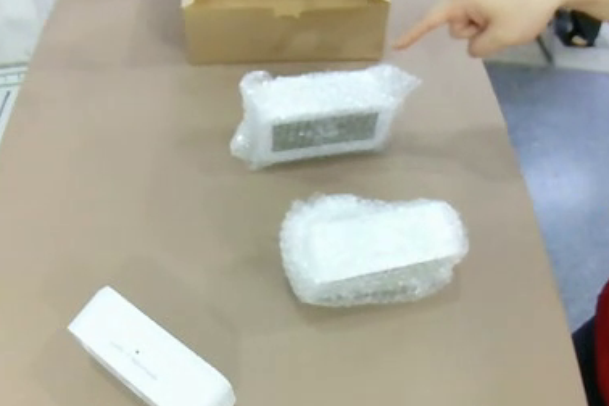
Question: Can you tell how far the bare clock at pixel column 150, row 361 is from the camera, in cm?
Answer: roughly 42 cm

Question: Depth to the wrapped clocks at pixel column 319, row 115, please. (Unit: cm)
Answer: roughly 56 cm

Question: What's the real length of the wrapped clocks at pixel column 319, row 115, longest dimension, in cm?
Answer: roughly 16 cm

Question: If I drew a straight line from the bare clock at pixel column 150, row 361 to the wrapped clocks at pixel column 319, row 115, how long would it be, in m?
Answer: roughly 0.29 m

